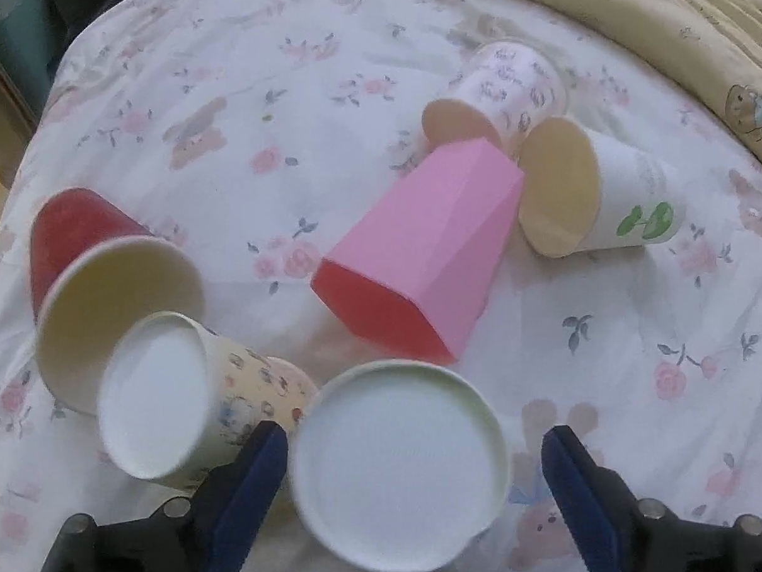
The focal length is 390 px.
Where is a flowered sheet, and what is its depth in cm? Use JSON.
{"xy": [244, 105], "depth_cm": 23.0}
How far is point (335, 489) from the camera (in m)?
0.083
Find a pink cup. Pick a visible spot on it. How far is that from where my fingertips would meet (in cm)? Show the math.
Where the fingertips would meet: pixel (412, 428), depth ≈ 13.1 cm
Pink cup: pixel (409, 275), depth ≈ 12.4 cm
Ahead = object depth - fingertip depth = 12.4 - 13.1 = -0.7 cm
Right of the fingertips ≈ -0.1 cm
Down from the fingertips ≈ -5.1 cm
Straight-line distance = √(ahead² + right² + down²) = √((-0.7)² + (-0.1)² + (-5.1)²) = 5.1 cm
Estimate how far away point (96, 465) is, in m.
0.140
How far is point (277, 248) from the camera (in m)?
0.193
